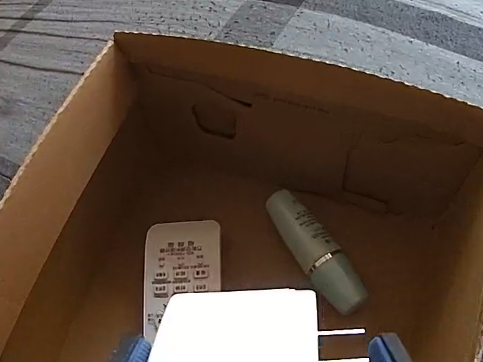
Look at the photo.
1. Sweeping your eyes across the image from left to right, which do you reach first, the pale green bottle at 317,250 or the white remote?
The white remote
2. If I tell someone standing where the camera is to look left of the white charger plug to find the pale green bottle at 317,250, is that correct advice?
No
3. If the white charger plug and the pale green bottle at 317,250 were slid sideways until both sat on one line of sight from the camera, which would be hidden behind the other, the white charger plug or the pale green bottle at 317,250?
The pale green bottle
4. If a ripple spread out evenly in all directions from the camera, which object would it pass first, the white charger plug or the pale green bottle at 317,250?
The white charger plug
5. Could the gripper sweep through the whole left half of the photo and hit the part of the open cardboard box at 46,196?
Yes
